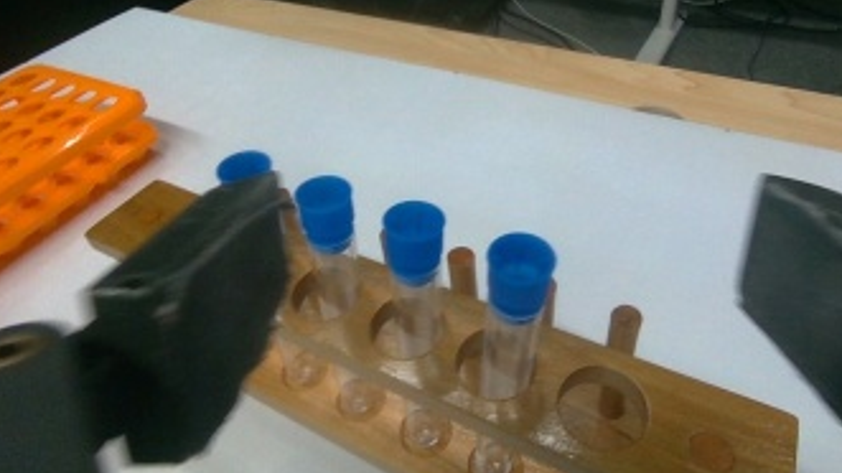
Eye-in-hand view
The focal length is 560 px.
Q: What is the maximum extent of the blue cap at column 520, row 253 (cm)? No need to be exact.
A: Around 2 cm, longest side.
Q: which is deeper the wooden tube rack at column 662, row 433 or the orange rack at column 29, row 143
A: It would be the orange rack.
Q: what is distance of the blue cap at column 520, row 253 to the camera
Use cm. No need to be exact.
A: About 13 cm from the camera.
